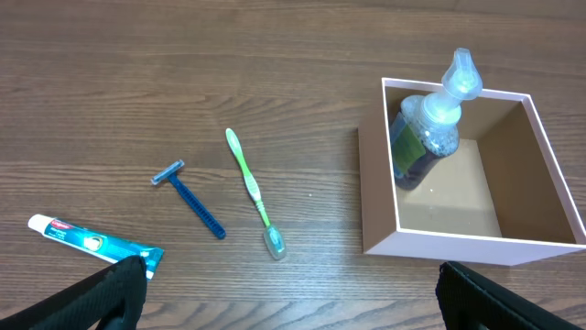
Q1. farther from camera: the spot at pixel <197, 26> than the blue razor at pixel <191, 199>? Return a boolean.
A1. true

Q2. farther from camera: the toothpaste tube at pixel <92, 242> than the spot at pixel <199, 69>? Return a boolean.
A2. false

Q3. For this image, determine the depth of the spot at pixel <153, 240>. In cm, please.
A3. The camera is 33.9 centimeters from the spot at pixel <153, 240>.

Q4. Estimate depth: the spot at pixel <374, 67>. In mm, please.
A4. Looks like 503 millimeters.

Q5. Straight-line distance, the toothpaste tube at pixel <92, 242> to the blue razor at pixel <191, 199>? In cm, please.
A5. 11.0 centimeters or so.

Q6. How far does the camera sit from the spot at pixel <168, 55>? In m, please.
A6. 0.475 meters from the camera.

